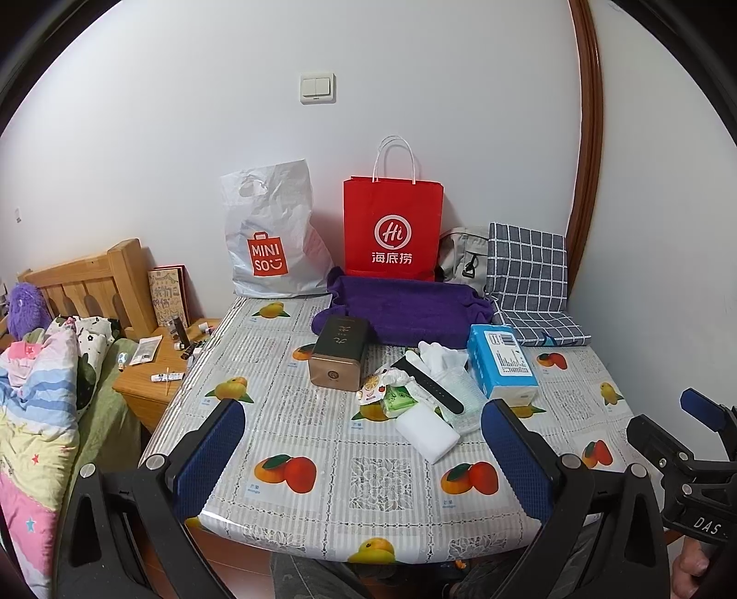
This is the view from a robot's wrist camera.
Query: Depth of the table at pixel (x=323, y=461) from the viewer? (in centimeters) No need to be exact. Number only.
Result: 35
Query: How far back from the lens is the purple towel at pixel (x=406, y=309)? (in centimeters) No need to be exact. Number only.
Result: 65
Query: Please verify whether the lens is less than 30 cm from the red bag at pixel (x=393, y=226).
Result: No.
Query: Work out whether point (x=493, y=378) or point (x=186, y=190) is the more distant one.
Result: point (x=186, y=190)
